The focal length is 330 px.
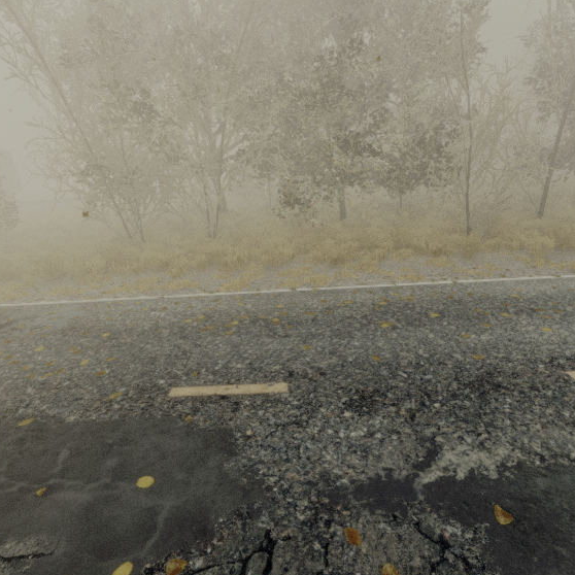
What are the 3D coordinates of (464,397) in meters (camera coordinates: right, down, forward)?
(2.05, 1.27, 3.86)

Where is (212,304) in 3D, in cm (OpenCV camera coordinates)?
(-159, 36, 702)

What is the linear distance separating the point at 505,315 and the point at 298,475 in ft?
15.0

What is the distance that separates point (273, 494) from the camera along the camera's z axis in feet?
9.61

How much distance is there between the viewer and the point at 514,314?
18.6 ft

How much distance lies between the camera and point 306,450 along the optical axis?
332 cm

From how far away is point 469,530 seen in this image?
2.58 metres

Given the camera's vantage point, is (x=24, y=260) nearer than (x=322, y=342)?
No

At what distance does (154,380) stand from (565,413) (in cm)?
486

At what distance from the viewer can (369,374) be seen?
4.35 meters

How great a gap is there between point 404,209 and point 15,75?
1476 centimetres

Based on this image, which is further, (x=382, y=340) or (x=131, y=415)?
(x=382, y=340)

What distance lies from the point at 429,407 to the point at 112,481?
3312 mm

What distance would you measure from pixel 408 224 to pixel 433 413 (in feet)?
35.5

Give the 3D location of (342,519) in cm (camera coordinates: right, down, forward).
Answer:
(44, 186, 270)

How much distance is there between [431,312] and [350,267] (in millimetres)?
3609

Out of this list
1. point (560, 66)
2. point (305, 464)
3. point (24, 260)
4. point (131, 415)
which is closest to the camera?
point (305, 464)

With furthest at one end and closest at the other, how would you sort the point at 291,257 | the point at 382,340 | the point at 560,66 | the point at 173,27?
1. the point at 560,66
2. the point at 173,27
3. the point at 291,257
4. the point at 382,340

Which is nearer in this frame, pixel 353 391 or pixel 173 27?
pixel 353 391

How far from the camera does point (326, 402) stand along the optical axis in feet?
12.9

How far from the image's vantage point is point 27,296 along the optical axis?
8.79 metres

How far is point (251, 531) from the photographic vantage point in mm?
2666

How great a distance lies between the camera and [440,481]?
9.64ft
